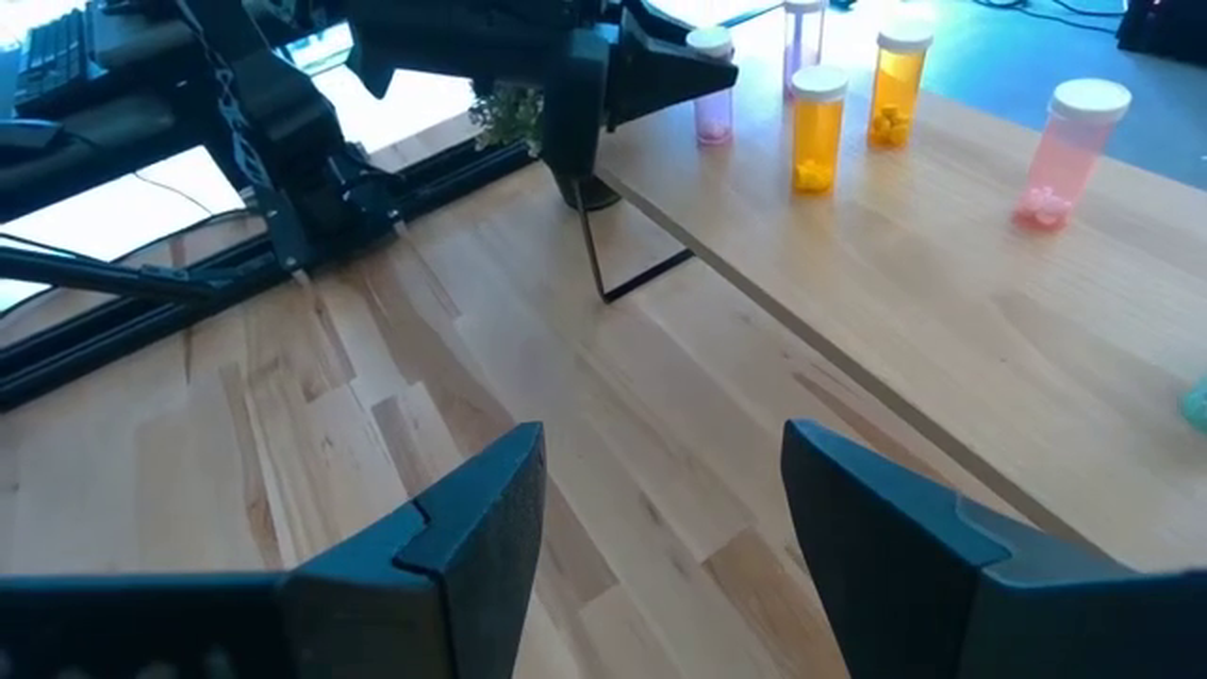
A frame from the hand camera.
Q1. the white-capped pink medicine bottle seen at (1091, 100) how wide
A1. approximately 24 mm

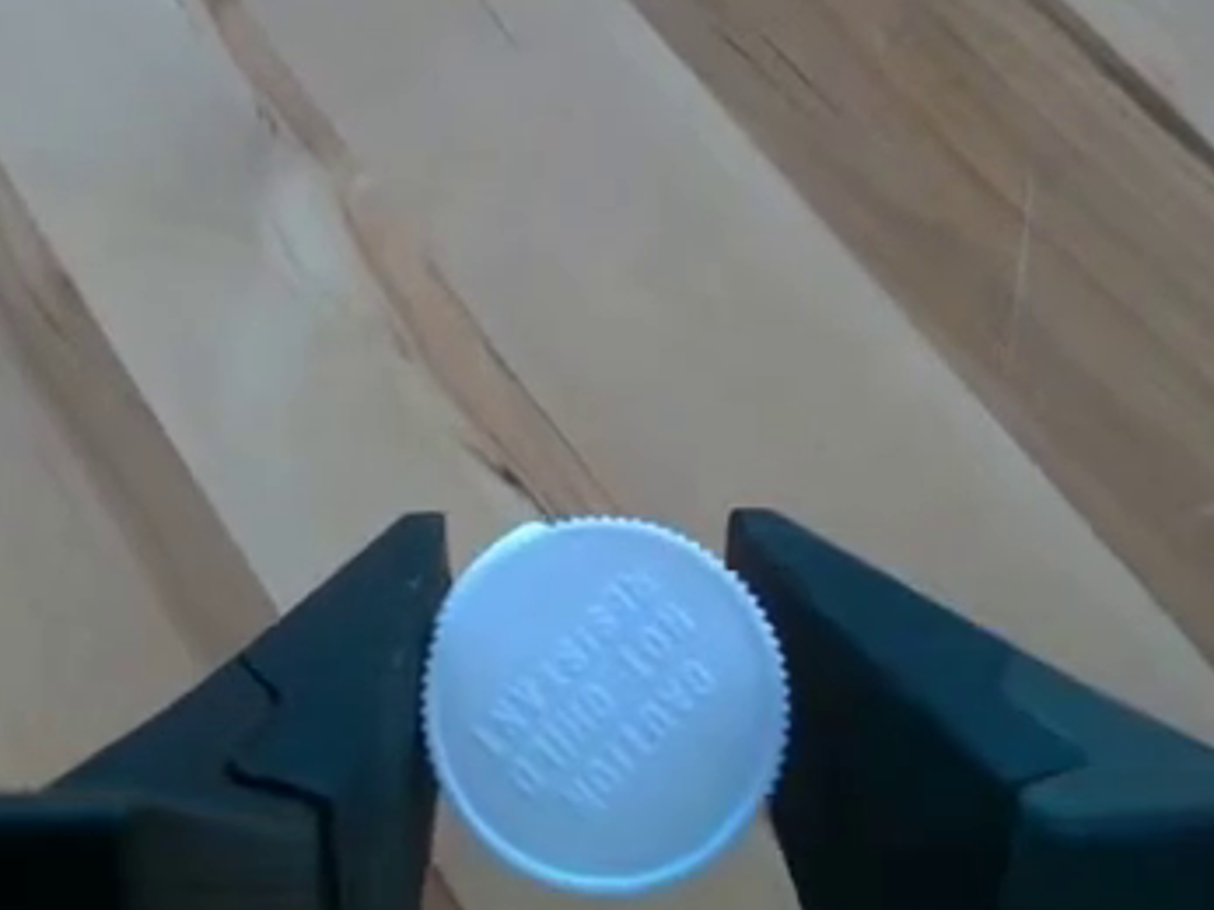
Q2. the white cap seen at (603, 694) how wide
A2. approximately 26 mm

